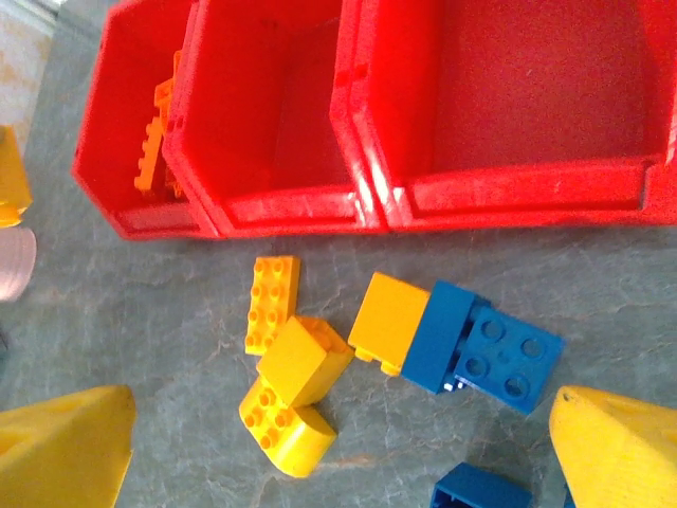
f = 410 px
- length (the yellow brick @ <294, 436>): 5.8 cm.
- the yellow lego @ <394, 306> width across: 2.9 cm.
- the yellow brick @ <294, 436>_width: 3.1 cm.
- the studded blue brick @ <509, 359> z-depth: 16.0 cm.
